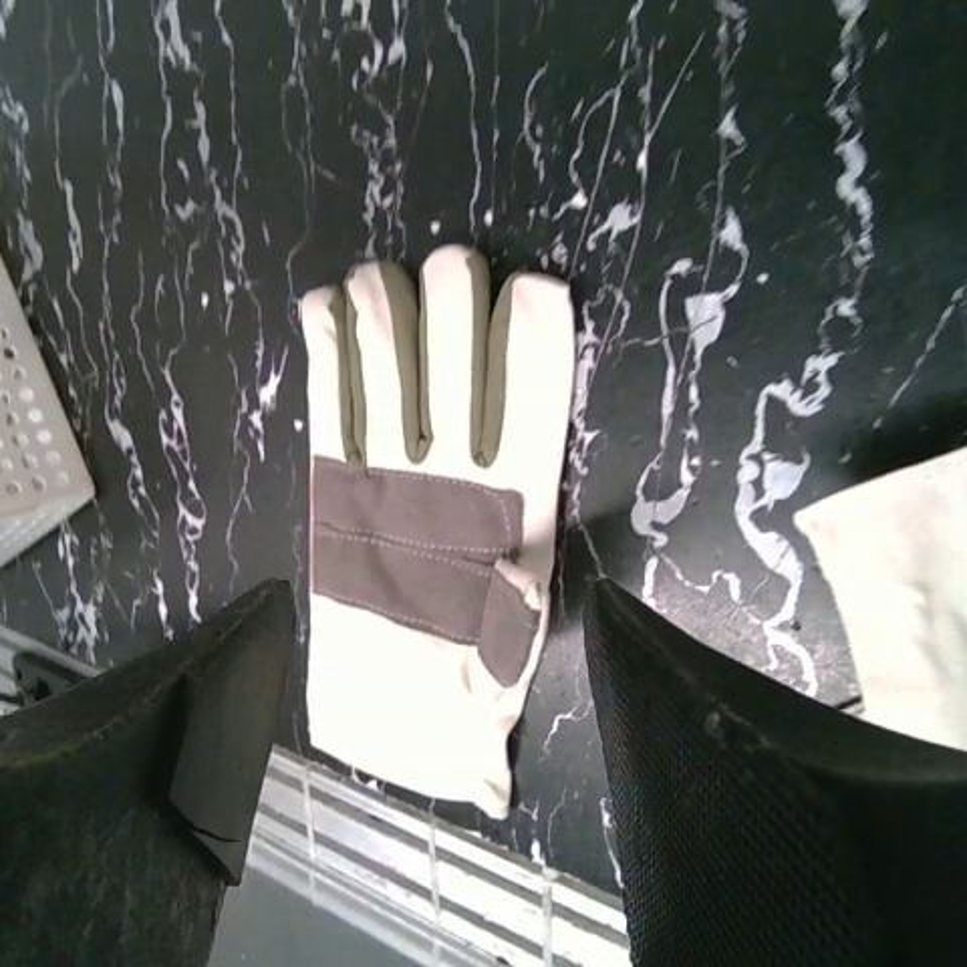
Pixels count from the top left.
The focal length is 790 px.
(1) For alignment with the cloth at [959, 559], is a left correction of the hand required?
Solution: no
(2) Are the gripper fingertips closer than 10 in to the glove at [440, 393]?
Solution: yes
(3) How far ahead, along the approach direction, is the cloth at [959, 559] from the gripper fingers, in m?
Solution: 0.053 m ahead.
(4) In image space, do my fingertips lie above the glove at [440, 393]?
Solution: No.
